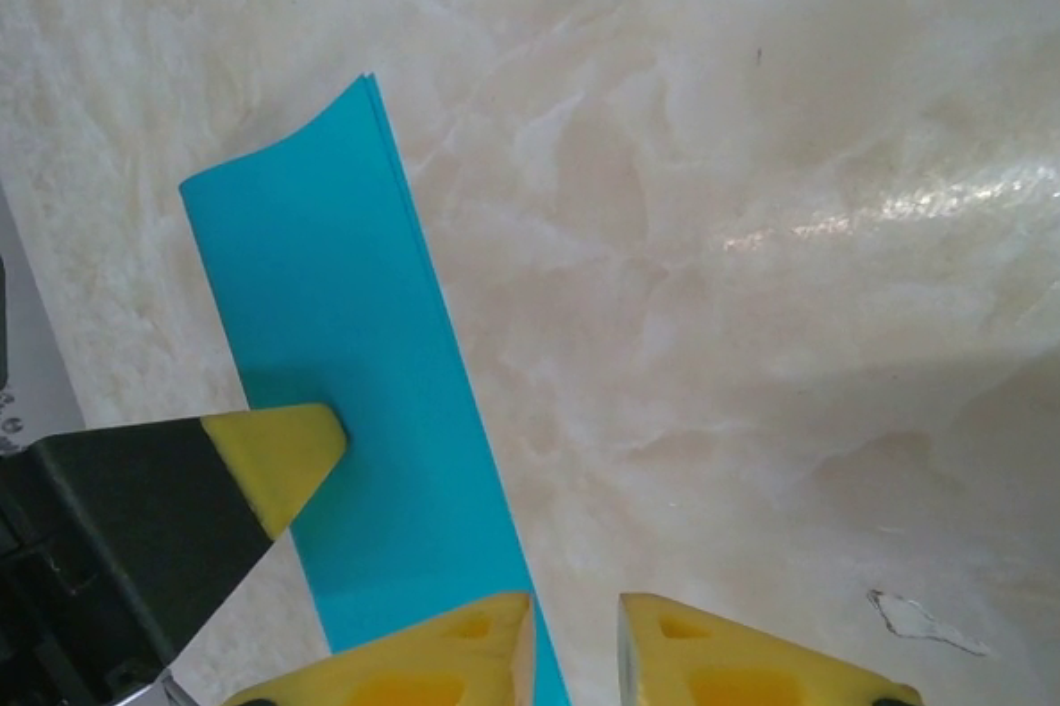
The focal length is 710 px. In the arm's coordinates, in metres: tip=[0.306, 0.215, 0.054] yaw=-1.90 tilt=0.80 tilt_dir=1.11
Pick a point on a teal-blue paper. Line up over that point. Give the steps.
Teal-blue paper: at (308, 233)
Spot straight below the gripper: (755, 501)
Offset right in the image: about -0.150 m
Offset up in the image: about 0.029 m
Image right, in the arm's axes = (cos(yaw), sin(yaw)) = (cos(-1.90), sin(-1.90)) = (-0.323, -0.946)
Image up, in the arm's axes = (-sin(yaw), cos(yaw)) = (0.946, -0.323)
Move = offset right * image right + offset up * image up = -0.150 * (-0.323, -0.946) + 0.029 * (0.946, -0.323) = (0.076, 0.133) m
New position = tip + move = (0.306, 0.215) + (0.076, 0.133) = (0.382, 0.348) m
Distance to move = sqrt(0.076^2 + 0.133^2) = 0.153 m
Lined up to begin with (within 0.02 m)? 0.153 >= 0.02, so no
